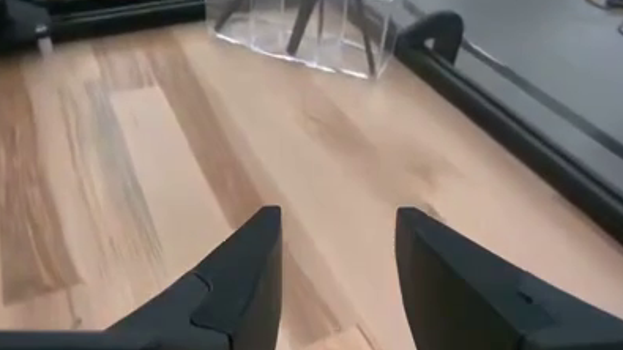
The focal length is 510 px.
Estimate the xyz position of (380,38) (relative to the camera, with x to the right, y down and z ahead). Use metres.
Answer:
(0.062, -0.122, 0.452)

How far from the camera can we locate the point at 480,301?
7.0 cm

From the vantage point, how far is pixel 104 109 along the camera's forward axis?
0.402 meters

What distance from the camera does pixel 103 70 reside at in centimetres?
44.4

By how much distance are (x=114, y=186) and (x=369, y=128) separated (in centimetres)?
19.9

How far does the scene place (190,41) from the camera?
492 millimetres

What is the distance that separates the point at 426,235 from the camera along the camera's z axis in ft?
0.302

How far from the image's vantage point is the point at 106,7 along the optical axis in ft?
1.680

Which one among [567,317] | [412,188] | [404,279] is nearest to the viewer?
[567,317]

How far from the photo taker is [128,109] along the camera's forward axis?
40.4 cm

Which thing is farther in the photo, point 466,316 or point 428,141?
point 428,141

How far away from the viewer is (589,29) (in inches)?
101.93

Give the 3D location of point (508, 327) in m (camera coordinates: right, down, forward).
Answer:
(0.024, 0.018, 0.064)

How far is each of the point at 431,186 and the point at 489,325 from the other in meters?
0.306

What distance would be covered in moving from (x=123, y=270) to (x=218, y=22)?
0.930 feet

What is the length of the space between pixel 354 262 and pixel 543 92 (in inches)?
80.66

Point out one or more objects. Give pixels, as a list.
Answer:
- clear cup (313,16)

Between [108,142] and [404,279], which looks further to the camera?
[108,142]
